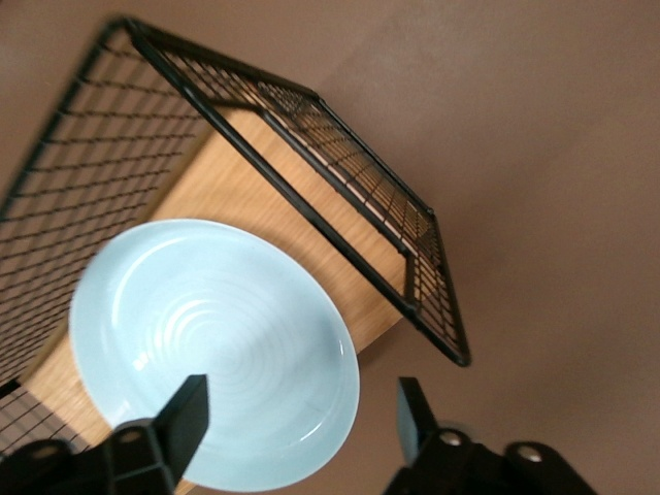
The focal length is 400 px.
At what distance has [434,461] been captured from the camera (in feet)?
0.330

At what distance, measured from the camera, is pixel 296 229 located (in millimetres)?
224

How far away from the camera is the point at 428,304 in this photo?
172mm

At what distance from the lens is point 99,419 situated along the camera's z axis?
29.7 cm

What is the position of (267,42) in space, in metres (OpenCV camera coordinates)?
(-0.057, -0.182, 0.350)

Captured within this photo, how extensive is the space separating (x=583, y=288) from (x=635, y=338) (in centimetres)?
6.9

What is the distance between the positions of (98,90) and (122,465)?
0.407m

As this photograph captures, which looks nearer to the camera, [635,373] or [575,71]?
[575,71]

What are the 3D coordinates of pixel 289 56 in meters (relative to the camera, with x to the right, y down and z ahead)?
(-0.038, -0.170, 0.350)

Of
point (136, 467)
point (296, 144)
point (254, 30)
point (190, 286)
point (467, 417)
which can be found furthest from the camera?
point (467, 417)

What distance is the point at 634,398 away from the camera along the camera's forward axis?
0.376 m

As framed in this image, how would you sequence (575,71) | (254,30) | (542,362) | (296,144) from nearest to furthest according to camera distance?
(296,144), (575,71), (254,30), (542,362)

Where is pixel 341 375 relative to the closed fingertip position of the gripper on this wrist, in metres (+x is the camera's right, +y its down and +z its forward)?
(0.016, 0.010, 0.057)

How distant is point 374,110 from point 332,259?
0.182m

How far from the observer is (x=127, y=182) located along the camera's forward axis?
418mm

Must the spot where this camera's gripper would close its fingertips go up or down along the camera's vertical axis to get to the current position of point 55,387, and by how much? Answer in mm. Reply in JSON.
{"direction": "down", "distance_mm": 44}

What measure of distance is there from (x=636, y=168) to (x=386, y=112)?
0.687 ft

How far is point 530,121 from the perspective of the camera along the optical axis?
32.7cm

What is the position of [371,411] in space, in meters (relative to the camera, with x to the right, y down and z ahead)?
(0.043, 0.180, 0.439)

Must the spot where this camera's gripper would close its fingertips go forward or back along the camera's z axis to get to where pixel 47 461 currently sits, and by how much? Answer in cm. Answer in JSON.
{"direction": "back", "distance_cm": 6.5}

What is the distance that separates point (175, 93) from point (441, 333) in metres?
0.351

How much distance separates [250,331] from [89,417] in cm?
17.1

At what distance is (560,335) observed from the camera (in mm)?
373

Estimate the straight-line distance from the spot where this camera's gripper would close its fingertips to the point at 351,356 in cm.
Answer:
5.2

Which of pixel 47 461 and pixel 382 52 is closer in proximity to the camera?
pixel 47 461

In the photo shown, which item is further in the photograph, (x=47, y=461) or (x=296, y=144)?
(x=296, y=144)

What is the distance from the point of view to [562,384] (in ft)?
1.265
